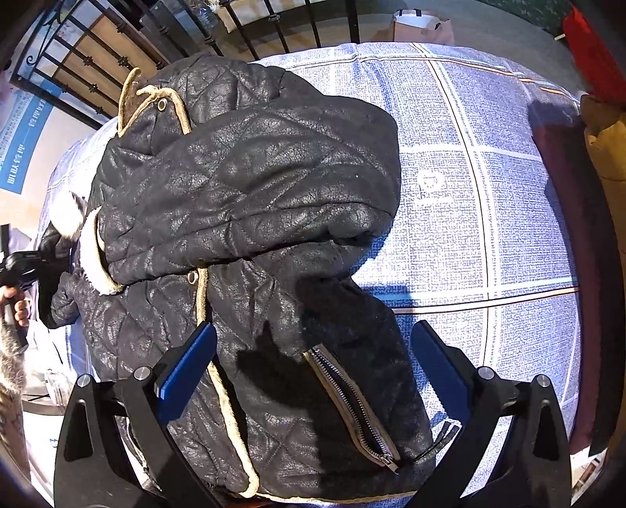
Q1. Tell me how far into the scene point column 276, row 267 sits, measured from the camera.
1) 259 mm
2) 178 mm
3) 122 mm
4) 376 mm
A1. 2

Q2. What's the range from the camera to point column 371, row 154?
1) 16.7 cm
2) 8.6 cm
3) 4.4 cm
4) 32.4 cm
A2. 1

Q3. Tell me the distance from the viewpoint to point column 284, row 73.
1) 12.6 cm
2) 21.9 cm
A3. 2

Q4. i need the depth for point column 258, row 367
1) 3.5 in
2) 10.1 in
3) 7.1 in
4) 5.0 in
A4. 3

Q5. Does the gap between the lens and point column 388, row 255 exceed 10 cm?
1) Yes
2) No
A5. 1

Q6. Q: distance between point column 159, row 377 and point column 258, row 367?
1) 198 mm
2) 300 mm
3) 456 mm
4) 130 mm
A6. 4

